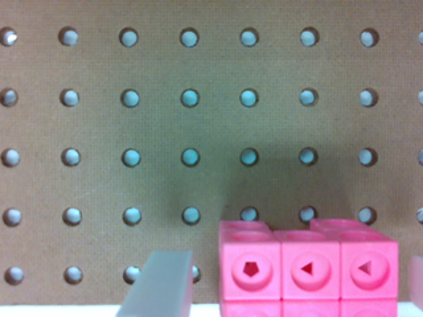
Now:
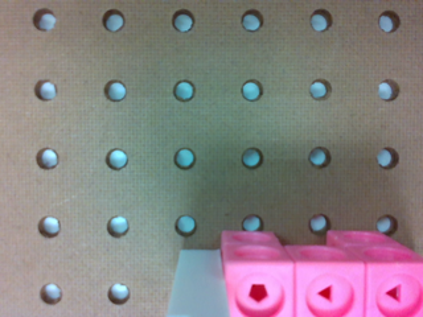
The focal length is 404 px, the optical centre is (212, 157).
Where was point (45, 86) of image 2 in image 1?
[69, 94]
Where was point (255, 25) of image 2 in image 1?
[252, 41]
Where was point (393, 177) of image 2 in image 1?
[372, 174]
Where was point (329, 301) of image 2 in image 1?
[311, 275]
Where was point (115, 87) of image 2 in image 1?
[130, 95]
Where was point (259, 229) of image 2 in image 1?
[255, 219]
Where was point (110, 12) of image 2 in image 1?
[125, 29]
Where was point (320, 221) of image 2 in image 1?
[309, 212]
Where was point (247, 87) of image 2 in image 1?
[245, 95]
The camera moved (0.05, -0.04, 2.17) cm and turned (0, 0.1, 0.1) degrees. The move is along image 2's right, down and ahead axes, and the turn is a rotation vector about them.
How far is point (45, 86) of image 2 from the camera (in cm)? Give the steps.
Same point in image 1: (69, 94)
Lens distortion: small
Without the rotation = (69, 94) rotated by (0, -0.1, -0.1) degrees = (68, 94)
Shift in x = 68 - 45 = 23 px
Pixels from centre = 68 - 212 = -144 px
Depth = (focal length * move right - pixels from centre * move ahead) / shift = (404 * 0.05 - (-144) * 2.17) / 23 = (20.2 - (-312.48)) / 23 = 332.68 / 23 = 14.5 cm
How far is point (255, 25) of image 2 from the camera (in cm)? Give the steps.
Same point in image 1: (252, 41)
Lens distortion: small
Without the rotation = (252, 41) rotated by (0, -0.1, -0.1) degrees = (251, 41)
Shift in y = 41 - 25 = 16 px
Pixels from centre = 41 - 157 = -116 px
Depth = (focal length * move down - pixels from centre * move ahead) / shift = (404 * (-0.04) - (-116) * 2.17) / 16 = (-16.16 - (-251.72)) / 16 = 235.56 / 16 = 14.7 cm
